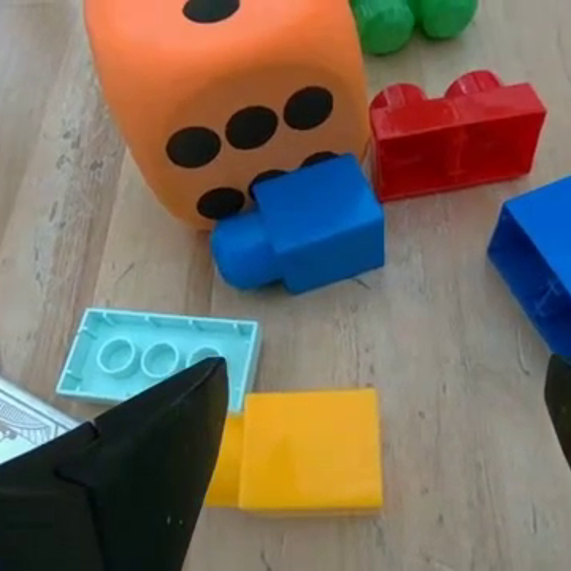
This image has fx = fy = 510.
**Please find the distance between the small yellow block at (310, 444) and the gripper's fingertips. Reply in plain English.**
Measured from the fingertips, the small yellow block at (310, 444) is 1.6 inches away.

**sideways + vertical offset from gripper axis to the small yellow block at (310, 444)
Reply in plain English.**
The alignment correction needed for the small yellow block at (310, 444) in the gripper's frame is 0.7 inches to the left and 1.3 inches down.

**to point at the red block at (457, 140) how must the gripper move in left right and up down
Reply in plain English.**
The gripper is lined up with the red block at (457, 140) once it moves 1.4 inches to the right and 1.6 inches up.

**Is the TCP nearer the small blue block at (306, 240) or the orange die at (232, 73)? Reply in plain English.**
When the small blue block at (306, 240) and the orange die at (232, 73) are compared by distance to the fingertips, the closer is the small blue block.

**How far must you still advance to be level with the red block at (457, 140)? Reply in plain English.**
The forward offset of the red block at (457, 140) from the gripper's fingertips along the gripper's pointing direction is 4.0 inches.

